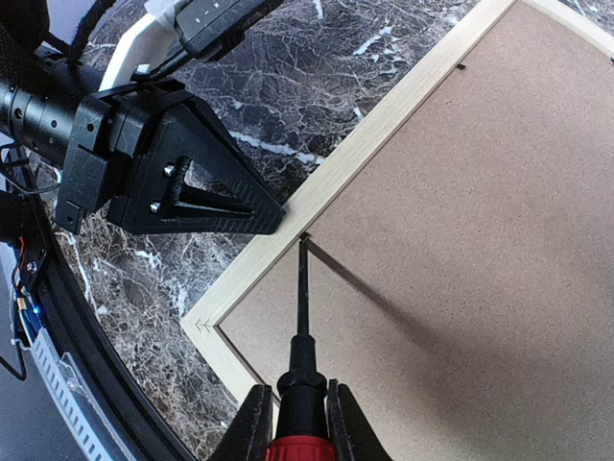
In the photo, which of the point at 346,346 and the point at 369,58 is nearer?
the point at 346,346

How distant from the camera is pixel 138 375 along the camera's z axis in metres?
0.218

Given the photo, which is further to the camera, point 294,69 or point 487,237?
point 294,69

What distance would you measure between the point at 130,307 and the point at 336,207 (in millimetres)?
178

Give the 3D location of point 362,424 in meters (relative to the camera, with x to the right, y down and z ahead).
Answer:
(0.014, 0.043, 0.064)

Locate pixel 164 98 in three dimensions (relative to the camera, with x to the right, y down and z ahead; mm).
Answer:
(-62, -61, 135)

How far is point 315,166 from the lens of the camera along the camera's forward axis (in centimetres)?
20.5

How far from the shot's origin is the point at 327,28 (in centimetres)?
22.7

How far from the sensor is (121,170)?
0.421 ft

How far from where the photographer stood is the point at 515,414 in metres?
0.125

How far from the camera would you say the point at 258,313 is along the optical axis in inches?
7.20

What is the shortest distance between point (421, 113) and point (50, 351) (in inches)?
15.29

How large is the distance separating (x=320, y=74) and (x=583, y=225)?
0.198 m

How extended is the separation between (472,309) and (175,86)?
8.03 inches

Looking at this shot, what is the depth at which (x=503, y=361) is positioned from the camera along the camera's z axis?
0.135 metres

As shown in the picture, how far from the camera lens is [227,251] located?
8.39 inches

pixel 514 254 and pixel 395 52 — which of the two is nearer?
pixel 514 254
